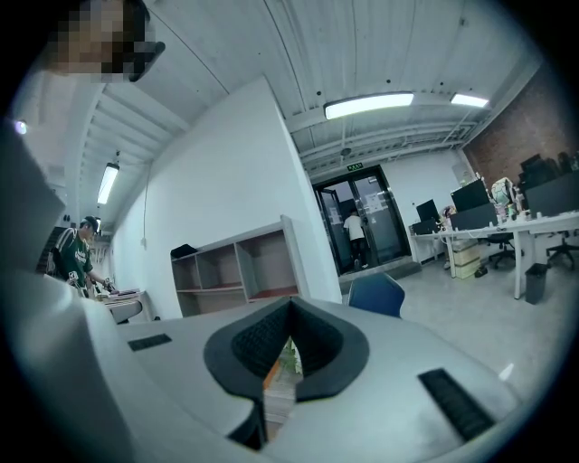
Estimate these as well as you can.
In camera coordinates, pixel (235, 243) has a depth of 60 centimetres.
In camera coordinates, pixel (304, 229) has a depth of 65 centimetres.
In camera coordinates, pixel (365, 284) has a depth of 94 centimetres.
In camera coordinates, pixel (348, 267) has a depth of 298 centimetres.
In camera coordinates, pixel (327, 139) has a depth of 208 centimetres.
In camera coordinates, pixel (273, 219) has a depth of 69 centimetres.
